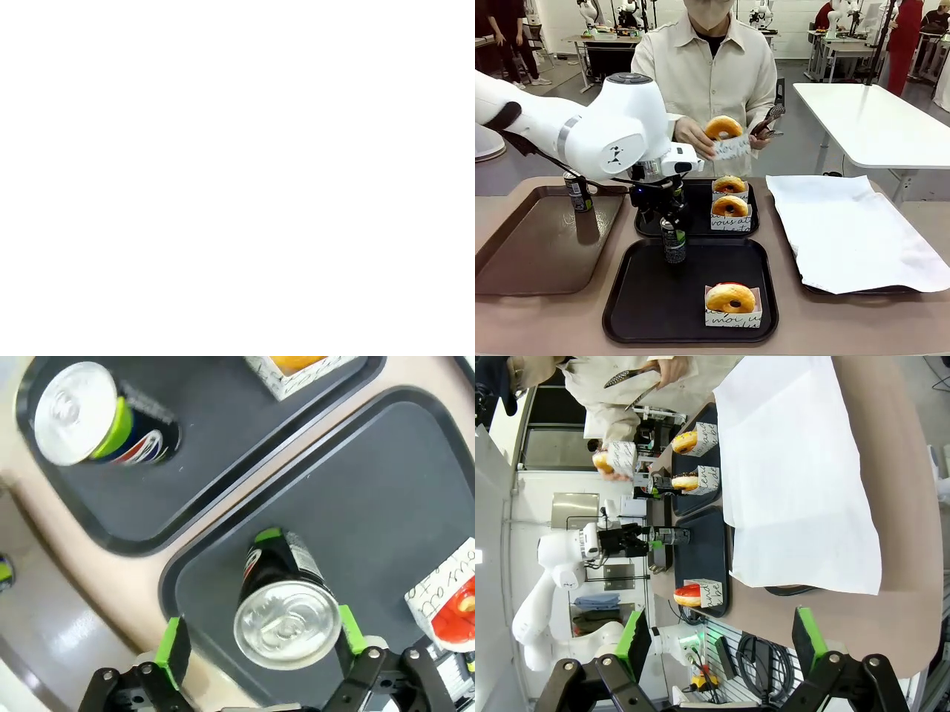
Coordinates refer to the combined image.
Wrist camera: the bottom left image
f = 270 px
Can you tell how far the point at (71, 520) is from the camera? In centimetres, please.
23.7 centimetres
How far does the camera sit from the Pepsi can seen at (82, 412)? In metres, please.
0.099 metres
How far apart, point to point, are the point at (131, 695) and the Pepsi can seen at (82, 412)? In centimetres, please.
12.2 centimetres
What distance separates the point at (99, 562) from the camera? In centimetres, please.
24.7 centimetres
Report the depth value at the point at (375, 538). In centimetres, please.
22.2 centimetres
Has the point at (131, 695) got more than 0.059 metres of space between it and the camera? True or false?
True
